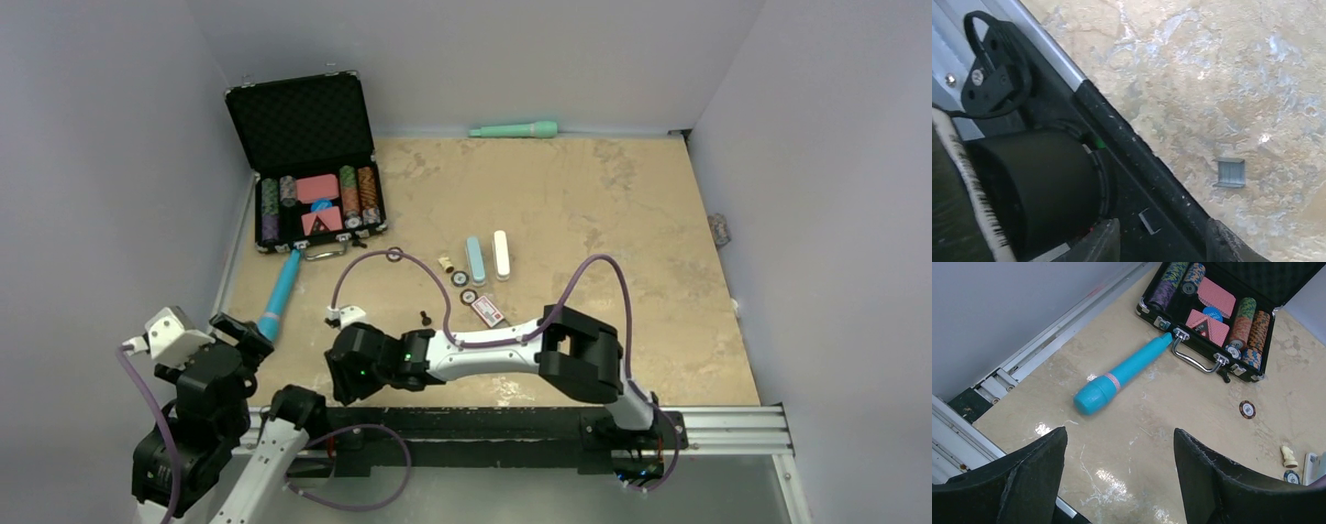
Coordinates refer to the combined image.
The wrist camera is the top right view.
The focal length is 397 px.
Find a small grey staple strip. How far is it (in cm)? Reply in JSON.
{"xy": [1229, 173], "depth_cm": 18.9}
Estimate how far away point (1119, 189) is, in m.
0.210
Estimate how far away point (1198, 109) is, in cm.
18.9
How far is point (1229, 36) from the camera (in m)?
0.173
